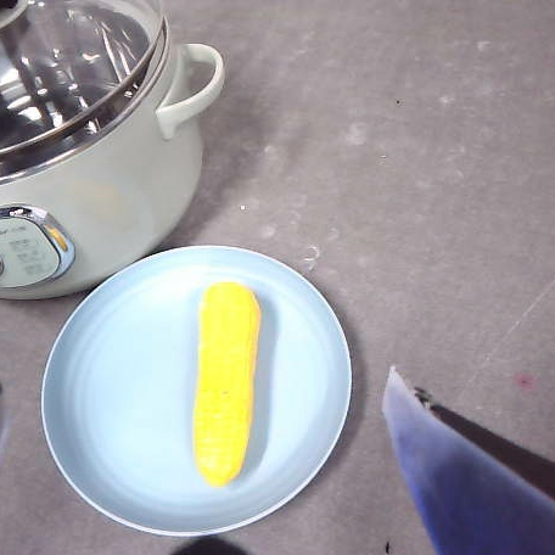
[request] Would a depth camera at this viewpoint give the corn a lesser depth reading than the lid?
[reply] Yes.
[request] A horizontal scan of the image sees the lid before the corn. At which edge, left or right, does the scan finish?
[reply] Right.
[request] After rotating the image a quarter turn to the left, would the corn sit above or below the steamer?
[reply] Above.
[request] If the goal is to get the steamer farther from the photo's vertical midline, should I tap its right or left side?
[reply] Right.
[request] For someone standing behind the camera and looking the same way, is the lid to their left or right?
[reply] Left.
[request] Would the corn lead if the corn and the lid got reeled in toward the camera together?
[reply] Yes.
